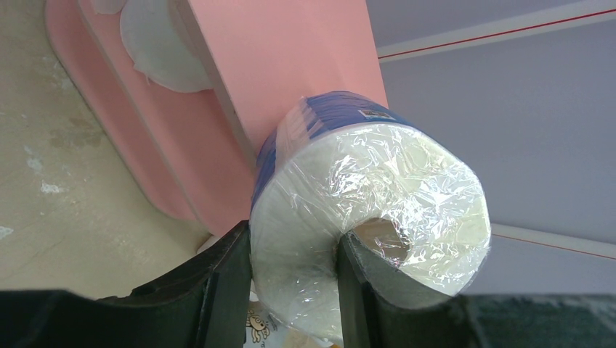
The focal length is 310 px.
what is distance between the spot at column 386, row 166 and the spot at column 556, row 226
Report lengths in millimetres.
561 millimetres

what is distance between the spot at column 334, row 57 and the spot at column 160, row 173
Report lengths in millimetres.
358 millimetres

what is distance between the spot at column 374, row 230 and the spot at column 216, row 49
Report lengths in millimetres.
144 millimetres

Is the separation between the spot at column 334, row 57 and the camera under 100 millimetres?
Nope

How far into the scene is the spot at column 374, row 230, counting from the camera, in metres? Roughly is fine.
0.13 metres

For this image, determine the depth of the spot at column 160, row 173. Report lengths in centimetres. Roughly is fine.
50 centimetres

